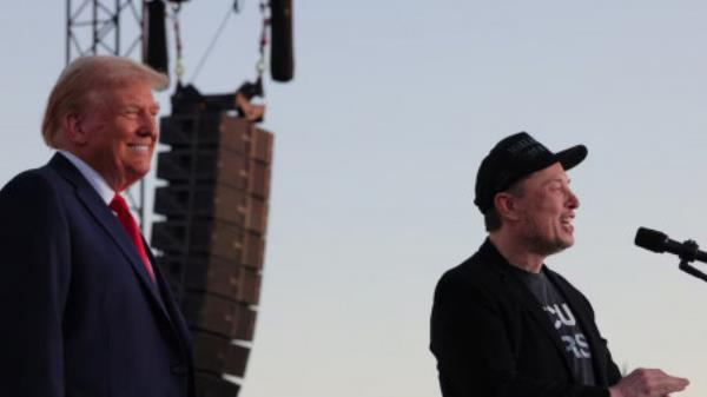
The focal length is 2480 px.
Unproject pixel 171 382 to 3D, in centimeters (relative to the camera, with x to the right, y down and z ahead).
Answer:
(-50, 51, 681)

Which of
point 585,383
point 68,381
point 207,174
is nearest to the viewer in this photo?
point 68,381

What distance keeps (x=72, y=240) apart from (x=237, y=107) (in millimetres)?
25785

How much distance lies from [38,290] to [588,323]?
281 centimetres

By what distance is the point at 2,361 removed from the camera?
6335 millimetres

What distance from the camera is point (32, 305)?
637 centimetres

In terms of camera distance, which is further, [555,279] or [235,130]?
[235,130]

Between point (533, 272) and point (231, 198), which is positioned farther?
point (231, 198)

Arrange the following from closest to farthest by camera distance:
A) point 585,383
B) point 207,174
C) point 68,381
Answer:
point 68,381 < point 585,383 < point 207,174

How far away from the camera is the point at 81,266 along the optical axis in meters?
6.61

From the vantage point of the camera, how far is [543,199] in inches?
341

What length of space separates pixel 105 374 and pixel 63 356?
17cm

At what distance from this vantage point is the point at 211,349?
31.6 meters

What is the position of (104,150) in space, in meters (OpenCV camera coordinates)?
(-0.69, -0.13, 6.90)

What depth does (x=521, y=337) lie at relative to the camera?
27.3ft

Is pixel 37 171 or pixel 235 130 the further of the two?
pixel 235 130

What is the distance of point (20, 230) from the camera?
6.47m

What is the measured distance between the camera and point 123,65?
7.07 meters

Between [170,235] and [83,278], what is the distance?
24984 millimetres

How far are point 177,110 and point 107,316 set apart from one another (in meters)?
25.9

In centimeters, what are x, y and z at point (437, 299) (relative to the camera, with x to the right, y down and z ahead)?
(29, 35, 854)

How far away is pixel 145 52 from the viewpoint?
31.6 metres

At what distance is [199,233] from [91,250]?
24718 mm
